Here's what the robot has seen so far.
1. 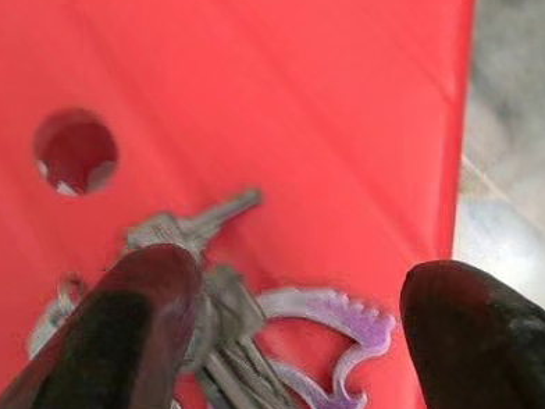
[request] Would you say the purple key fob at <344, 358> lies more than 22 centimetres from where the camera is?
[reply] Nope.
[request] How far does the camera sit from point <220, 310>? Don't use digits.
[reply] Seventeen centimetres.
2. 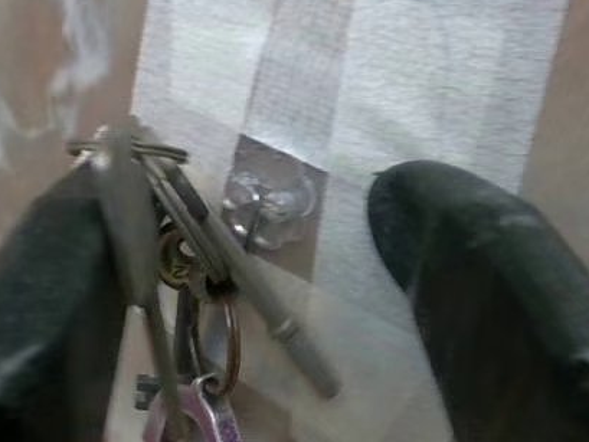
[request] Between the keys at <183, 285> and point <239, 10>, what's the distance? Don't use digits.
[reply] Six centimetres.
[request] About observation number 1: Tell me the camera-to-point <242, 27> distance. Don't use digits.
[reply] Twenty-one centimetres.
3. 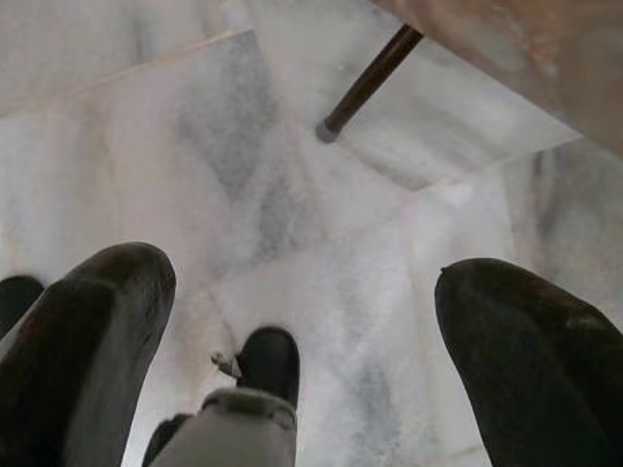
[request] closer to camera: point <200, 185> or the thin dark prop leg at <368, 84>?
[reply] The thin dark prop leg at <368, 84>.
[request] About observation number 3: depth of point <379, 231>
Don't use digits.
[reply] Sixty-five centimetres.
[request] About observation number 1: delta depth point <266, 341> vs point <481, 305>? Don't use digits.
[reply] Nine centimetres.
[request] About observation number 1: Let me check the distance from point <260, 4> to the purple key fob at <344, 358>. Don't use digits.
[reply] Thirteen centimetres.
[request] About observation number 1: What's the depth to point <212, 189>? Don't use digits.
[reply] Nineteen centimetres.
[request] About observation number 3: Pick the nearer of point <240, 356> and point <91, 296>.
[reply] Point <91, 296>.
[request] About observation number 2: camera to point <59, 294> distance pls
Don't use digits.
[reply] Six centimetres.
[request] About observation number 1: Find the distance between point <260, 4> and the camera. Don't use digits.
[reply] Twenty-two centimetres.
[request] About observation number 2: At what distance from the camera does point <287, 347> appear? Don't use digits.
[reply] Twelve centimetres.
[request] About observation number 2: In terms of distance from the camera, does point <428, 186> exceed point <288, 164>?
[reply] Nope.
